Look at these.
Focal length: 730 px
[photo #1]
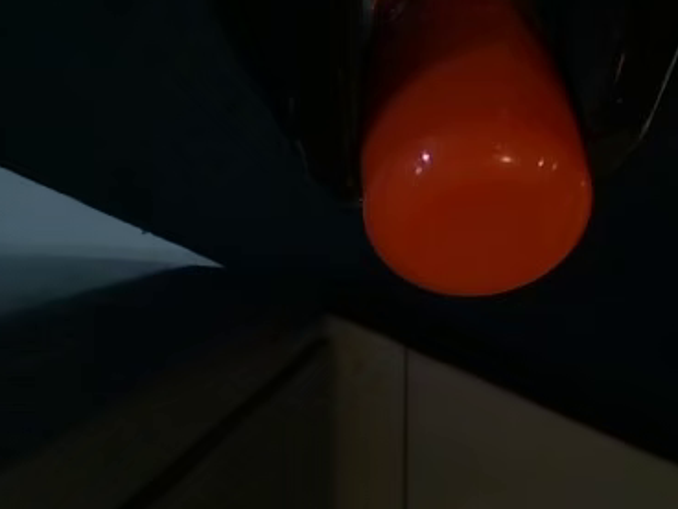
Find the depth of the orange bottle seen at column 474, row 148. 0.071m
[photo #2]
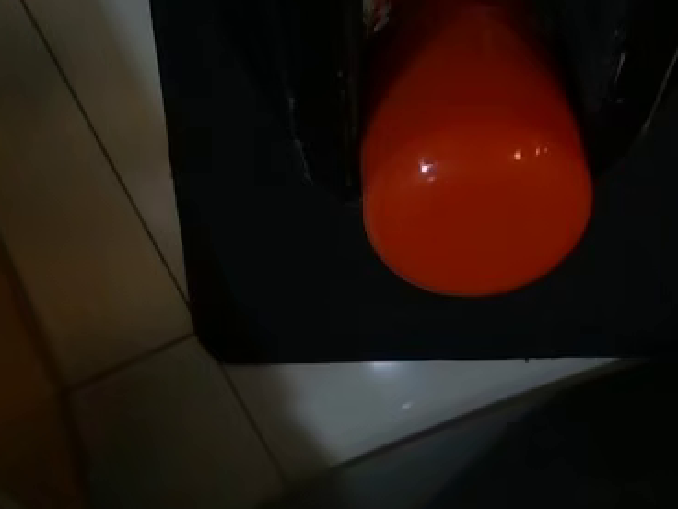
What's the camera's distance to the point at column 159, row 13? 0.723m
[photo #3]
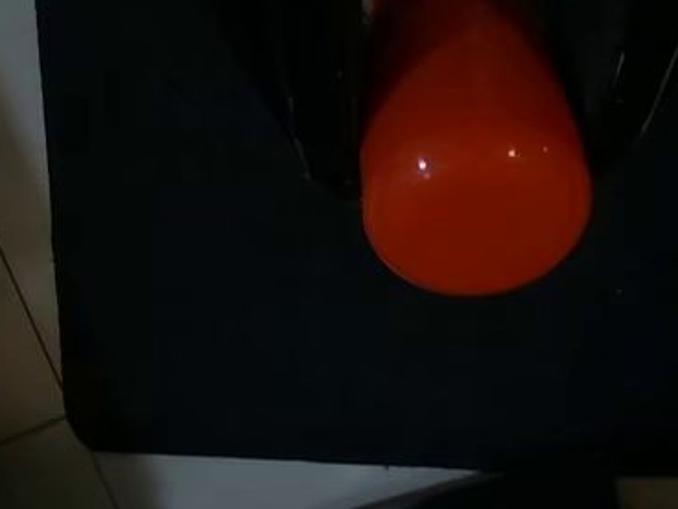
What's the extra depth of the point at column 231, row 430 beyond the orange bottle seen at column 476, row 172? 0.684m
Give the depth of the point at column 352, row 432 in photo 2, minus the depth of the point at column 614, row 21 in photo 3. 0.725m
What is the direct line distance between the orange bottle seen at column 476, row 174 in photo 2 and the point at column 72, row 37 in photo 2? 0.756m
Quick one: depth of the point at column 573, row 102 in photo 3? 0.075m
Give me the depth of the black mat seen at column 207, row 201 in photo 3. 0.728m
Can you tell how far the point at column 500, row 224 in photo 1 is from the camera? 0.075m
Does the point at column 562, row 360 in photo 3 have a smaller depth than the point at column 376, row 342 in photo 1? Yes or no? Yes
